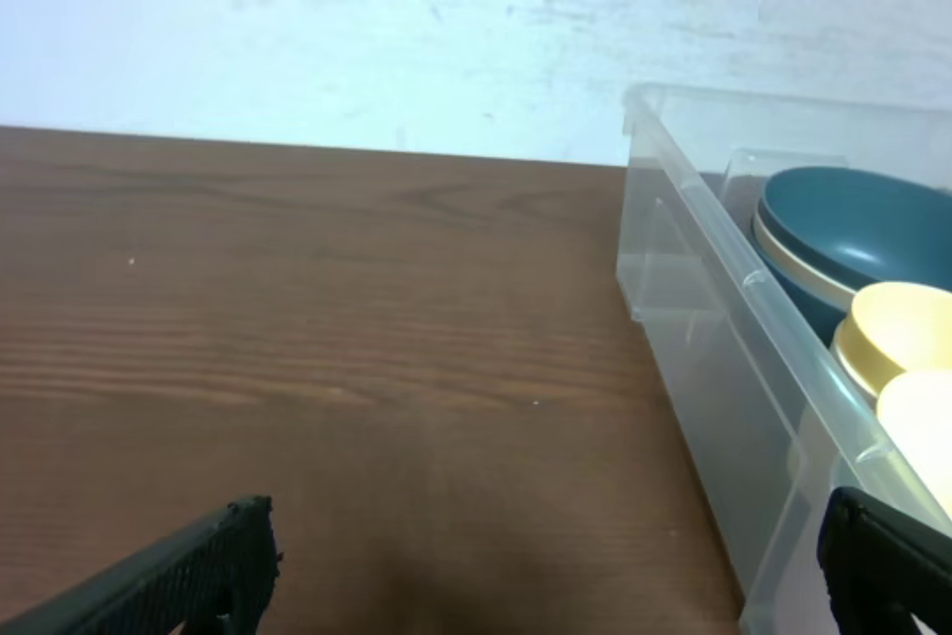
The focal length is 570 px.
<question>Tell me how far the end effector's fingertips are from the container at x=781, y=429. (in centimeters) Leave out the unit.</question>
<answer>14.4</answer>
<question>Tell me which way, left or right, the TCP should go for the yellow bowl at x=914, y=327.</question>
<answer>right</answer>
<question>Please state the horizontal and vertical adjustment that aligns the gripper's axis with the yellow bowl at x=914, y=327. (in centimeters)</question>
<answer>right: 16.2; down: 3.8</answer>
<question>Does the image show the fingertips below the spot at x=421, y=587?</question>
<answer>no</answer>
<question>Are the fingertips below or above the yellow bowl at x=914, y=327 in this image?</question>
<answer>below</answer>
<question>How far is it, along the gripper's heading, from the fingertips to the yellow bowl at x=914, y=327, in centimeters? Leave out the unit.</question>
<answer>14.6</answer>
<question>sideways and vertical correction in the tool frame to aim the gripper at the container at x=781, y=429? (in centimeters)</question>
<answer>right: 9.0; down: 5.5</answer>
